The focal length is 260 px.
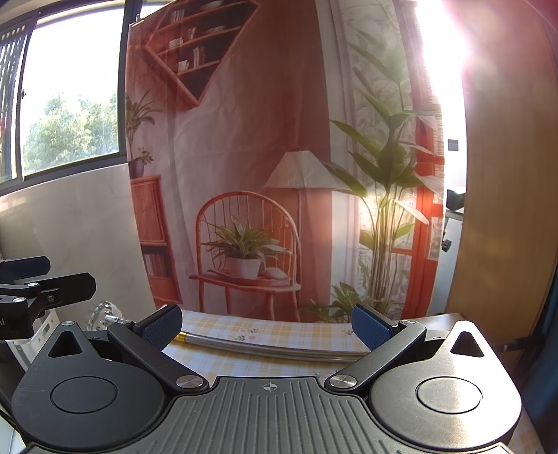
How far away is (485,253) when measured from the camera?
0.51m

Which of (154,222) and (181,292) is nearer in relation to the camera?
(154,222)

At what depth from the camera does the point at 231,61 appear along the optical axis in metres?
0.74

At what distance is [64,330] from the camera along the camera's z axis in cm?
6.8

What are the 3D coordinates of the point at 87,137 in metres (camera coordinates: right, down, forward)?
(-1.109, -0.654, 1.215)

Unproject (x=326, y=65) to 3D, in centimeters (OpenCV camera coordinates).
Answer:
(18.5, -56.4, 66.6)

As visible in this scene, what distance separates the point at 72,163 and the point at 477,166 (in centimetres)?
178.1

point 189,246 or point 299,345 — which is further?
point 189,246

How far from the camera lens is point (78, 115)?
1.17 meters

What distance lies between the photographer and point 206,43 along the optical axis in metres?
0.73

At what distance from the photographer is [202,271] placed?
3.450ft

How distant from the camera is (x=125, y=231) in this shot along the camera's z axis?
124.1 centimetres

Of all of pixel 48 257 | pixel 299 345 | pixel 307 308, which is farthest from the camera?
pixel 48 257

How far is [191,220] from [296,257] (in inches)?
16.63

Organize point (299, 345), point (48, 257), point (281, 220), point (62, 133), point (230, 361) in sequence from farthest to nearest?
point (62, 133) > point (48, 257) > point (281, 220) > point (299, 345) > point (230, 361)

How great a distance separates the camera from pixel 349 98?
0.69 metres

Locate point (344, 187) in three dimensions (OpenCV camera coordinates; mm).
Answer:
(242, -179, 786)

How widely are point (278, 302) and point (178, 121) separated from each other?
79.8 centimetres

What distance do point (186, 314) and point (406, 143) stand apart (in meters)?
0.85

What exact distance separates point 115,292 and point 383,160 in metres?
1.44

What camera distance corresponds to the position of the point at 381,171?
734mm

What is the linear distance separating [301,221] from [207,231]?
14.33 inches
